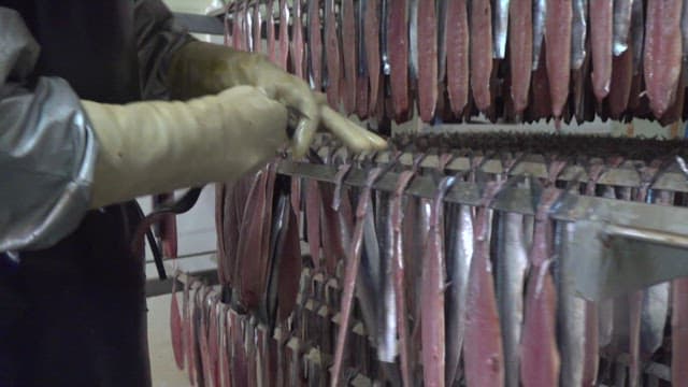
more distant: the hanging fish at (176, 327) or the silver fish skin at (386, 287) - the hanging fish
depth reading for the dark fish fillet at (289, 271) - 123.6 centimeters
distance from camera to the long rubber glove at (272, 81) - 105.8 centimeters
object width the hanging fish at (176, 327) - 2.5 centimeters
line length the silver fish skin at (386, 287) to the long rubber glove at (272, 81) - 26.5 centimeters
